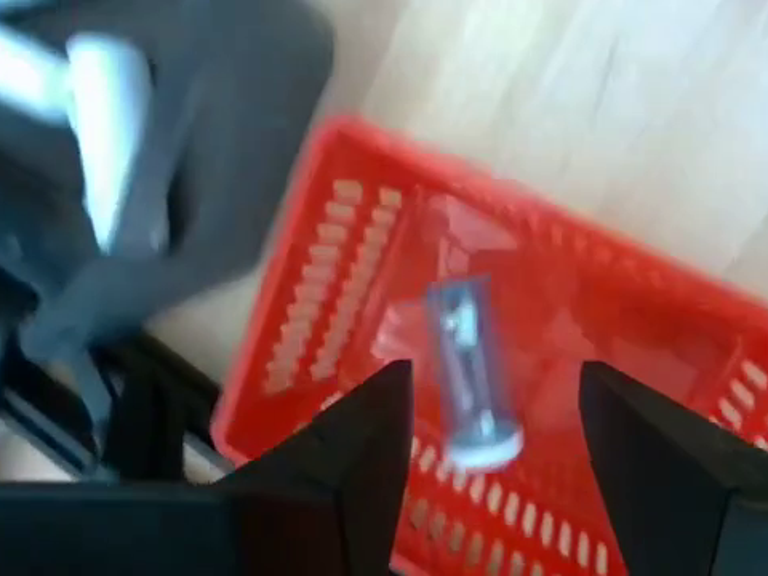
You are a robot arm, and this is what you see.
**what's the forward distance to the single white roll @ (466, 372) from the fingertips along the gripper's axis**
9.0 centimetres.

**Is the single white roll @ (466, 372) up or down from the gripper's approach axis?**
Down.

